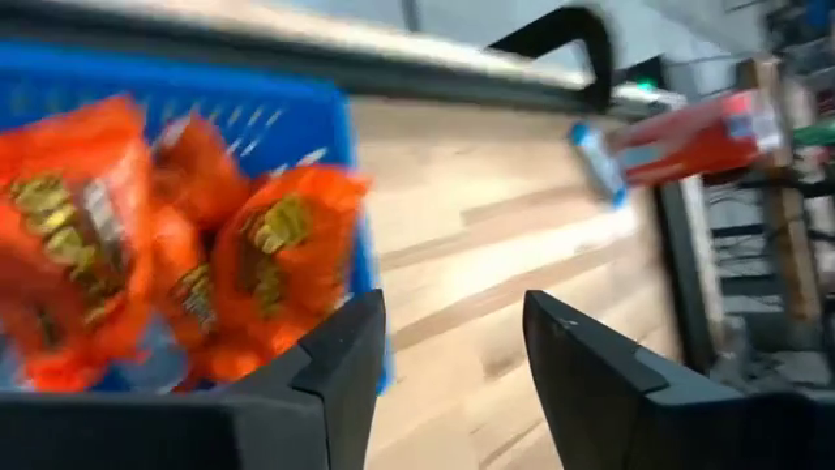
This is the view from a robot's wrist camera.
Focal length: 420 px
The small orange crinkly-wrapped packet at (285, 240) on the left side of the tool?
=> Yes.
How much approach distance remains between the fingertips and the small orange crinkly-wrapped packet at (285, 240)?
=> About 32 millimetres.
